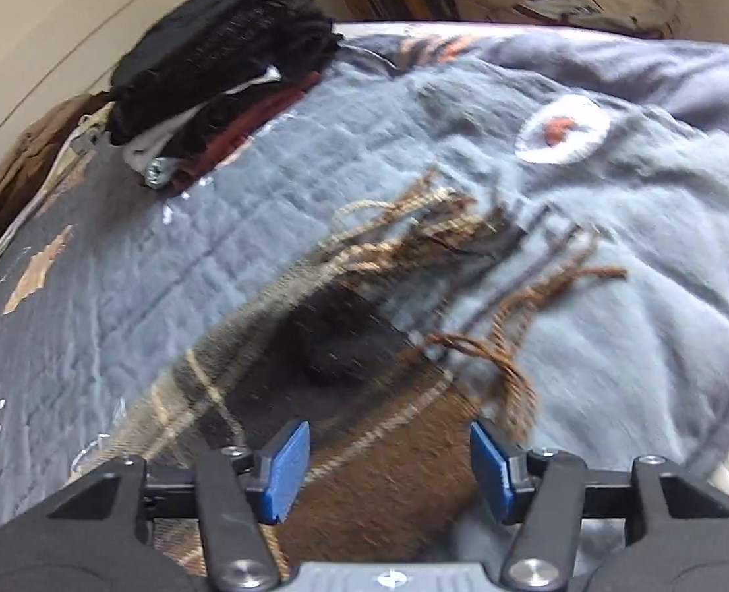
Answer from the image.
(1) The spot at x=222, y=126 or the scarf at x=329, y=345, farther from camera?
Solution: Farther: the spot at x=222, y=126
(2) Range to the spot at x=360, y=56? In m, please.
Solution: It's 0.545 m away.
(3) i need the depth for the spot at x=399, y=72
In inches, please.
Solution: That's 20.1 in.
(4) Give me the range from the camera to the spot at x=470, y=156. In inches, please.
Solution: Its depth is about 12.5 in.
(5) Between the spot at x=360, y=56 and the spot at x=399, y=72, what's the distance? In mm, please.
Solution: It's about 69 mm.
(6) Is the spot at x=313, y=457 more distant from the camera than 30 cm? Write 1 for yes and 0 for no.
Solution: 0
